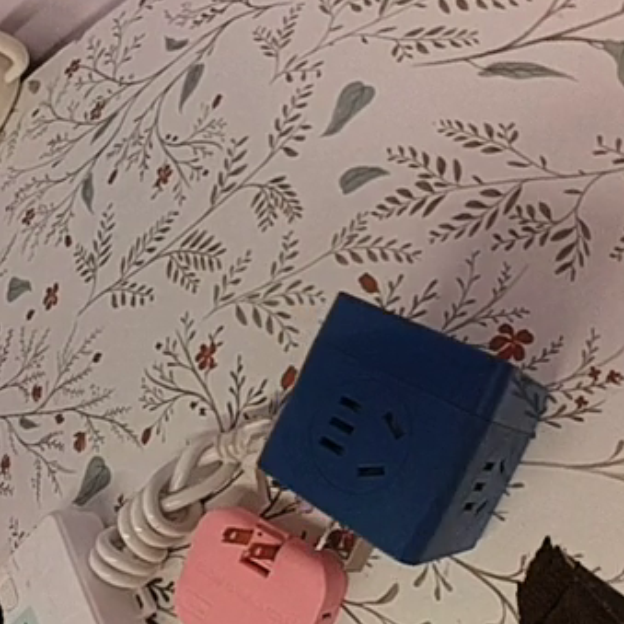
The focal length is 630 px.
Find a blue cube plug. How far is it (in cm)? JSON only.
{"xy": [404, 431], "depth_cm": 15.6}
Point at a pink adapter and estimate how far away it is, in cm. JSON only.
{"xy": [260, 597], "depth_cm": 21.2}
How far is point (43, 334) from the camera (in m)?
0.37
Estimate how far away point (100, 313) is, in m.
0.34
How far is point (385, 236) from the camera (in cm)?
24.6
